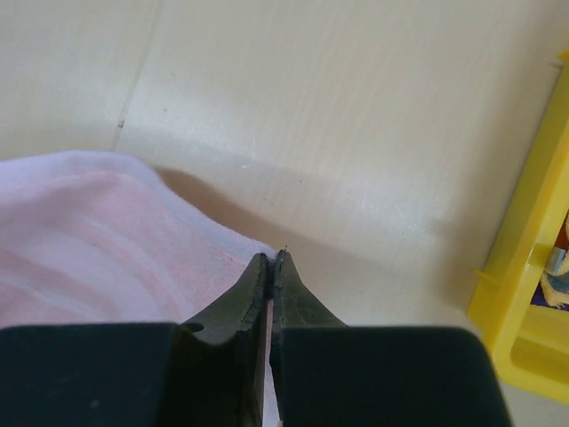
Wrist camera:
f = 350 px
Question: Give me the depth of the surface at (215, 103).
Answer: It's about 0.240 meters away.

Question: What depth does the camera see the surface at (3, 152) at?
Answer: The depth is 0.247 meters.

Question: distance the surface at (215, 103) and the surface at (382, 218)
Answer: That's roughly 0.140 meters.

